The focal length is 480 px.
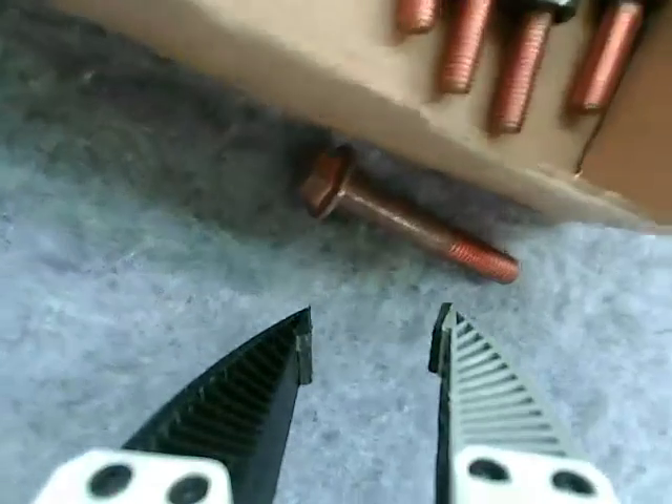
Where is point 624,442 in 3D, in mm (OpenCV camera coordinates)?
(111, 73, 178)

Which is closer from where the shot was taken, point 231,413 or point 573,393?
point 231,413

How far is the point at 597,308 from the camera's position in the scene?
158 mm

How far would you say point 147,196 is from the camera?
0.115 metres

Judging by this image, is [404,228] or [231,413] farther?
[404,228]

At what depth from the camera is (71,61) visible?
0.344 ft

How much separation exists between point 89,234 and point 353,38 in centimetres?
8.0

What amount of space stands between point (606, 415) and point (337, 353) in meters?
0.107

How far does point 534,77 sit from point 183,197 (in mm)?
96

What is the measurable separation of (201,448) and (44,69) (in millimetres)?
86

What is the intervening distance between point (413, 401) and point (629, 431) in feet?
0.307

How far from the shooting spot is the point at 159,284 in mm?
120

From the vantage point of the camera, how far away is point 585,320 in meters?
0.158

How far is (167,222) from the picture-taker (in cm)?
11.8

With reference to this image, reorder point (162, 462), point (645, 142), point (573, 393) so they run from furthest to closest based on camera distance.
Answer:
point (573, 393) → point (645, 142) → point (162, 462)

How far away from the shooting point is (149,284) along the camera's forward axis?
0.120 metres

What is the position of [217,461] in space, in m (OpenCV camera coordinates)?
(-0.018, 0.035, 0.078)

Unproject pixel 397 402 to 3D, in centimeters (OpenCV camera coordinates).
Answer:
(2.1, 4.7, 14.6)

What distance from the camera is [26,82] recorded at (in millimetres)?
104

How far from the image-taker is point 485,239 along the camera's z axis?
141 millimetres

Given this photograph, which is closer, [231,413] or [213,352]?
[231,413]

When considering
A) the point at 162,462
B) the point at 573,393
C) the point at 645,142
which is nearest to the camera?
the point at 162,462
